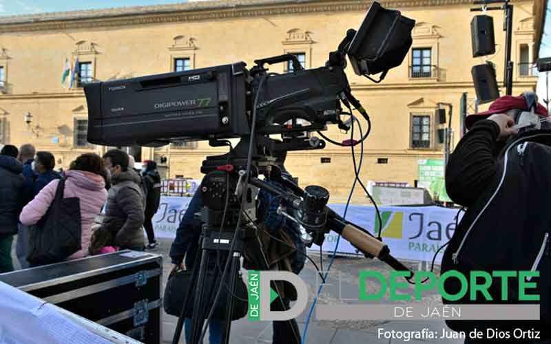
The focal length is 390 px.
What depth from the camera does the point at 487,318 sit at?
1602 millimetres

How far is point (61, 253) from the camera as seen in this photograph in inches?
119

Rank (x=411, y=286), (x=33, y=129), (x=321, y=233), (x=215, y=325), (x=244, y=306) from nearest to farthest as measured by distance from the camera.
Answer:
(x=321, y=233)
(x=244, y=306)
(x=215, y=325)
(x=411, y=286)
(x=33, y=129)

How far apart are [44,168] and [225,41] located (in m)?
22.2

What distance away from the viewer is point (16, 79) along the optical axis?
28.1 m

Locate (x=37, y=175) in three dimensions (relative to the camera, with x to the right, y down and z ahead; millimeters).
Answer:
(-2703, 35, 4406)

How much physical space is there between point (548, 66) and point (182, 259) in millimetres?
2729

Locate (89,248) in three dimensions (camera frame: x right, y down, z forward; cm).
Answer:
(-182, 75, 379)

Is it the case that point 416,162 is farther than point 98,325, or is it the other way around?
point 416,162

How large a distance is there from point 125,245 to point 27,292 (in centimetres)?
220

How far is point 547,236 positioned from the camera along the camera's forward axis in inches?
56.9

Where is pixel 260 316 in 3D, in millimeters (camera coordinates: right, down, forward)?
(-77, 748, 2010)

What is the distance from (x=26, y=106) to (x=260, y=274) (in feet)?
104

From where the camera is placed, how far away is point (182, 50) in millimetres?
25328

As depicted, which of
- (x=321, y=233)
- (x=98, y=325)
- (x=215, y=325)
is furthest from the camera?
(x=215, y=325)

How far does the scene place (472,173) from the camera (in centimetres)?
156

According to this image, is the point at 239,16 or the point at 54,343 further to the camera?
the point at 239,16

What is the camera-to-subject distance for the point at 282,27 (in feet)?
79.3

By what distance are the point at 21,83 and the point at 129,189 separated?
2991 cm

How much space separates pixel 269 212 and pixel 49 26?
104 ft

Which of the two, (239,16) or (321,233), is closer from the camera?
(321,233)

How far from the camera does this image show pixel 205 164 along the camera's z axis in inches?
72.4

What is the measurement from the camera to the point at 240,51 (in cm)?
2439
